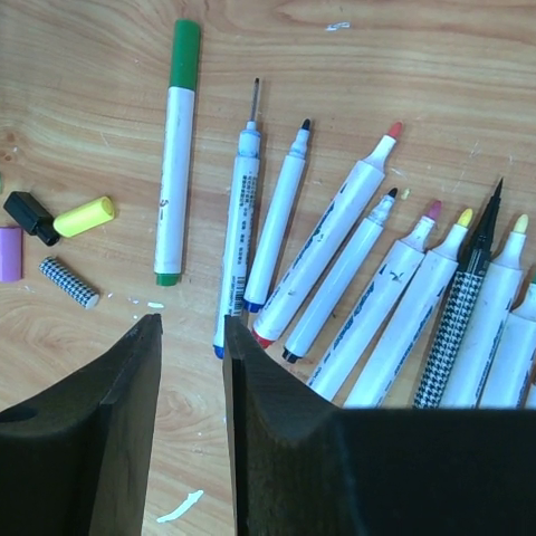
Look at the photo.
camera to the green-ended pen seen at <184, 69> distance pls
[millimetres] Number only. 219
Compute the lateral displacement of the green-ended pen seen at <184, 69> from the center of the fingertips. [millimetres] Number only. Positive means right. -6
